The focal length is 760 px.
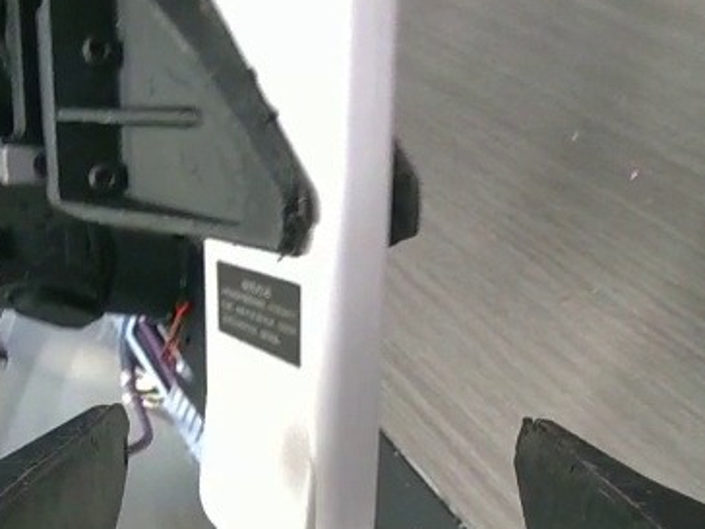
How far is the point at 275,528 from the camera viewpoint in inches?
6.22

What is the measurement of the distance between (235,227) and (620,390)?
8.40 inches

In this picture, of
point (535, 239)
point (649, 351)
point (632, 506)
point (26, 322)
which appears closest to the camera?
point (632, 506)

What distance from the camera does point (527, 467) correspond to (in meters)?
0.14

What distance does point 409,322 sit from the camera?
392 mm

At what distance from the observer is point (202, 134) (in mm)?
154

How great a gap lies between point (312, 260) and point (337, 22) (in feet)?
0.14

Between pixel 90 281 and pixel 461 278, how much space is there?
0.770 ft

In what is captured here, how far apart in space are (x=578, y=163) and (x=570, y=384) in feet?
0.31

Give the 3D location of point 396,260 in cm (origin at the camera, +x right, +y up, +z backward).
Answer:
(2.3, 0.1, -40.5)

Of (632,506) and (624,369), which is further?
(624,369)

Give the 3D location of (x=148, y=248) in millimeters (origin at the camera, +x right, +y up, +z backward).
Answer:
(-137, 10, -508)

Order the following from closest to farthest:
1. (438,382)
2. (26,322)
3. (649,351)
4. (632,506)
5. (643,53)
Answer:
(632,506) → (649,351) → (643,53) → (438,382) → (26,322)

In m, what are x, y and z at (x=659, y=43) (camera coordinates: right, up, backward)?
(0.124, 0.089, -0.317)

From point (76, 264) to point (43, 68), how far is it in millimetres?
293

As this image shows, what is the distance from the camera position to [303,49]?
5.52 inches

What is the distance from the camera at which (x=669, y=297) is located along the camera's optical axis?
0.30 meters

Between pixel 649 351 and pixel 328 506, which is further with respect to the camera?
pixel 649 351

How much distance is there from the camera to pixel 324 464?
146 millimetres

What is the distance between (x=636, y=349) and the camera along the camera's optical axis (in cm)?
30.3

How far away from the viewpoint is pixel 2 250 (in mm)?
428

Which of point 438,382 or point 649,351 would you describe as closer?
point 649,351

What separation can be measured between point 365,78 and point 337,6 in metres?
0.01
